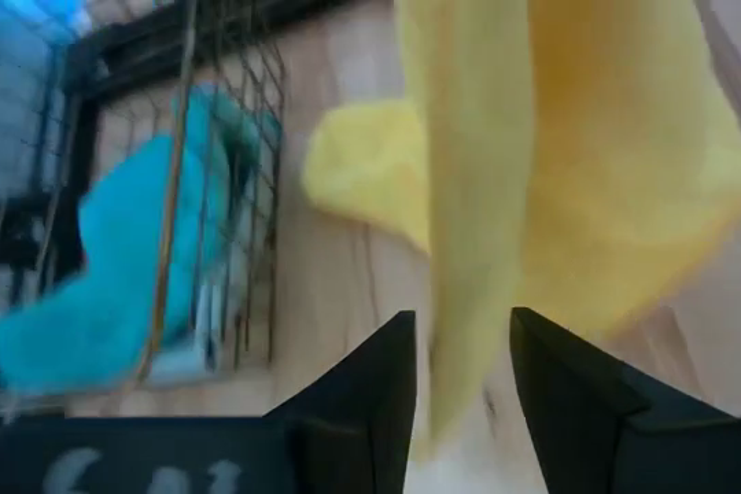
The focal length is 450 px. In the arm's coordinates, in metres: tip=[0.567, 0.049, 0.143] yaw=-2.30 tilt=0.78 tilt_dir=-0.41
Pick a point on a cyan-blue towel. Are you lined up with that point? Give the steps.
Cyan-blue towel: at (102, 276)
Where the gripper would land, going straight down: (519, 382)
Error right in the picture ≈ -0.223 m
Error up in the picture ≈ 0.057 m
Picture right, in the arm's axes = (cos(yaw), sin(yaw)) = (cos(-2.30), sin(-2.30)) = (-0.666, -0.746)
Picture up, in the arm's axes = (-sin(yaw), cos(yaw)) = (0.746, -0.666)
Move = error right × picture right + error up × picture up = -0.223 × (-0.666, -0.746) + 0.057 × (0.746, -0.666) = (0.191, 0.128) m
Target = tip + move = (0.567, 0.049) + (0.191, 0.128) = (0.758, 0.177) m
Distance to move = √(0.191² + 0.128²) = 0.230 m
Lined up (within 0.02 m)? 0.230 ≥ 0.02, so no
